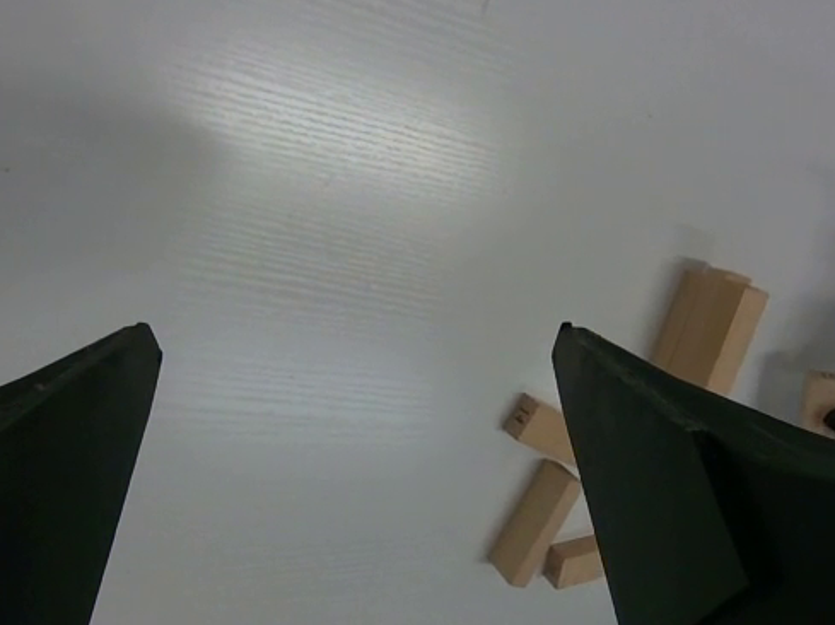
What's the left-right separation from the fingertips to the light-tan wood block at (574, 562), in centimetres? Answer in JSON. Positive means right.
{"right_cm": 13.4}

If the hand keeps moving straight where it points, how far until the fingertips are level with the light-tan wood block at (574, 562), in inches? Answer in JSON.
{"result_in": 1.8}

